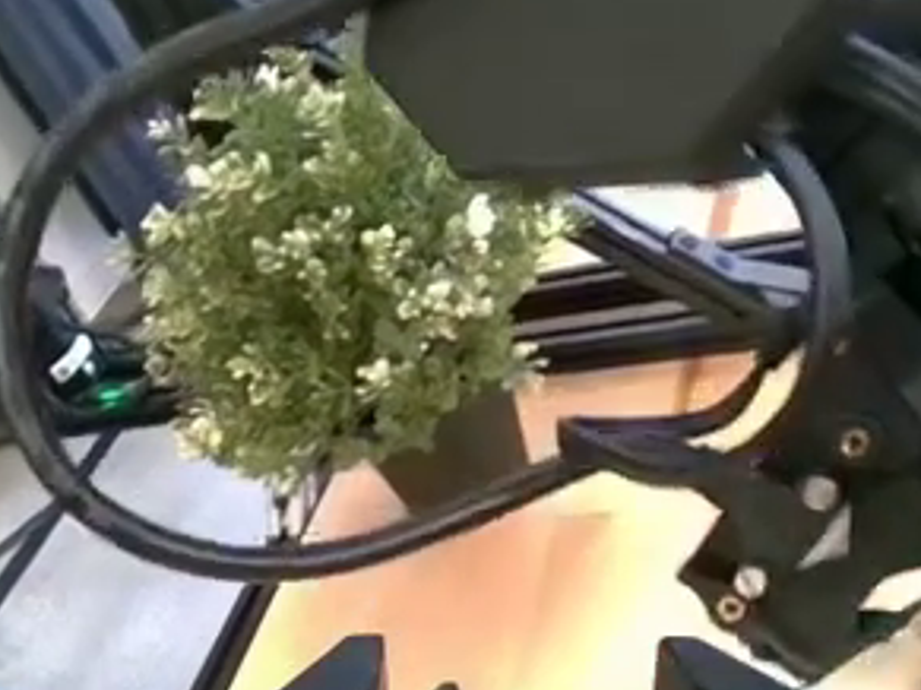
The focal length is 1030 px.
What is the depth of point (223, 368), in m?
0.387
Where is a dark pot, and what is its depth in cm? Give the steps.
Position in the image: (479, 438)
Endpoints: (391, 486), (516, 424)
Size in the image = sqrt((516 - 391)**2 + (486 - 424)**2) = 140 px
Actual size ~ 6.5 cm
Distance from the camera = focal length * actual size / size in the image = 1030 * 6.5 / 140 = 47.8 cm
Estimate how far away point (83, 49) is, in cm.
245.0
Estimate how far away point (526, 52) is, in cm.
12.9
